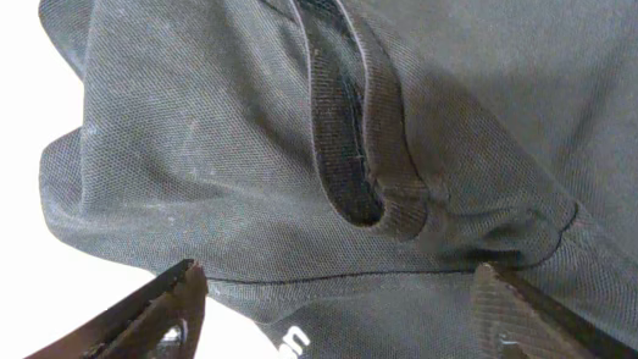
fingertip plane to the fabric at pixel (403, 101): 41 millimeters
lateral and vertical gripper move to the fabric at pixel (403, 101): Right: 19 millimeters and up: 31 millimeters
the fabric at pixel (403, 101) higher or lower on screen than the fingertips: Higher
